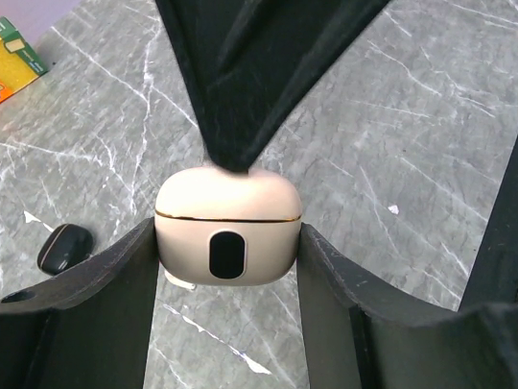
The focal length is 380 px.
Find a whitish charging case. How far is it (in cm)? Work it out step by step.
Location: (225, 227)
Opposite edges: (154, 222), (299, 231)
Size in the image = sqrt((299 - 154)**2 + (231 - 222)**2) = 145 px
Actual size ~ 5.1 cm
Distance = focal length * actual size / size in the image = 380 * 5.1 / 145 = 13.4 cm
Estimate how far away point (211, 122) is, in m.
0.112
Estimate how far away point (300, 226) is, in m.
0.137
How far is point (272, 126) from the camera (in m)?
0.111
